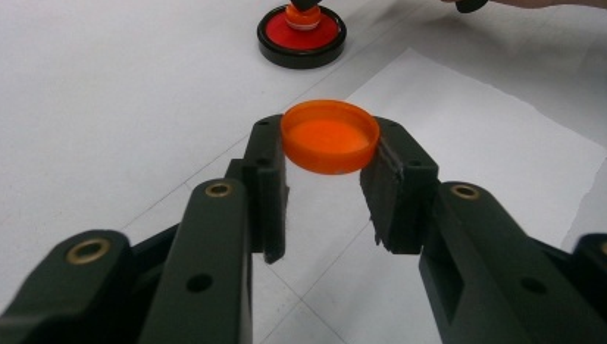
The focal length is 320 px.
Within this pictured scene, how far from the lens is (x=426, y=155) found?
0.09m

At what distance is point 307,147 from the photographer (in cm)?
9.8

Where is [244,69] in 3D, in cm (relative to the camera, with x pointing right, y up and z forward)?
(-4.4, 7.6, 23.8)

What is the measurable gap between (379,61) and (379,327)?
7.38 inches

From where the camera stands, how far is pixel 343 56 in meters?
0.25

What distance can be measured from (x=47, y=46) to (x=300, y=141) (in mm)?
266

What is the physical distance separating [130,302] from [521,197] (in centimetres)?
19.6

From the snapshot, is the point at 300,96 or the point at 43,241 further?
the point at 300,96

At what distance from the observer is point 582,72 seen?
0.24 meters

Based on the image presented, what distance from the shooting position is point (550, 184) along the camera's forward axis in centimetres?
18.4

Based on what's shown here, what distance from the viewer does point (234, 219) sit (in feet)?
0.22

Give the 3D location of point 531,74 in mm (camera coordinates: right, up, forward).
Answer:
(170, 73, 237)

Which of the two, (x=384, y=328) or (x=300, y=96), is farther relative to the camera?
(x=300, y=96)

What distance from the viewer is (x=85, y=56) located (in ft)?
0.80

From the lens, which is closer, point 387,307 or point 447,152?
point 387,307

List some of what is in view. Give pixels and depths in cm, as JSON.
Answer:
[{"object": "orange round cap", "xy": [329, 134], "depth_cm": 10.9}]

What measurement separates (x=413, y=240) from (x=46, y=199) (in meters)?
0.19

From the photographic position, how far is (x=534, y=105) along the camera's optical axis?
8.66 inches
